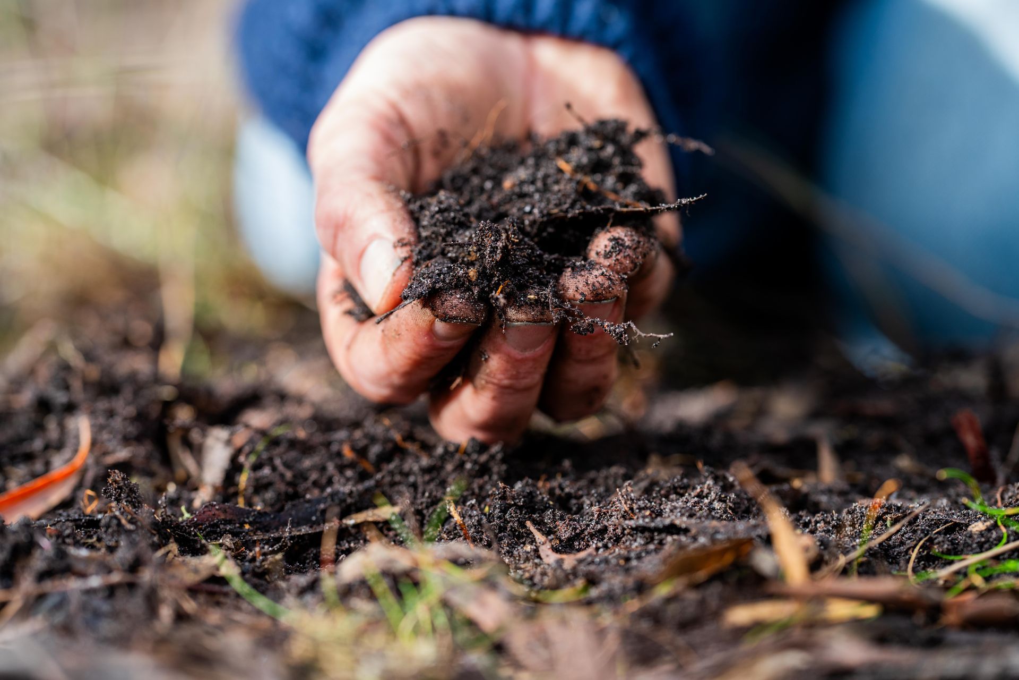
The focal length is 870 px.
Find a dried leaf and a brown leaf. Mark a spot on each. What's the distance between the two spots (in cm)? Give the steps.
Dried leaf: at (799, 612), depth ≈ 17.5 cm
Brown leaf: at (703, 561), depth ≈ 18.5 cm
Difference in the image plane ≈ 1.9 cm
Depth difference = 18.5 - 17.5 = 1.0 cm
Distance = sqrt(difference in the image plane^2 + depth difference^2) = sqrt(1.9^2 + 1.0^2) = 2.1 cm
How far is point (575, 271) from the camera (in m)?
0.230
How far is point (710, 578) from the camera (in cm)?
18.7
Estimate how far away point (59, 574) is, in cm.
19.3
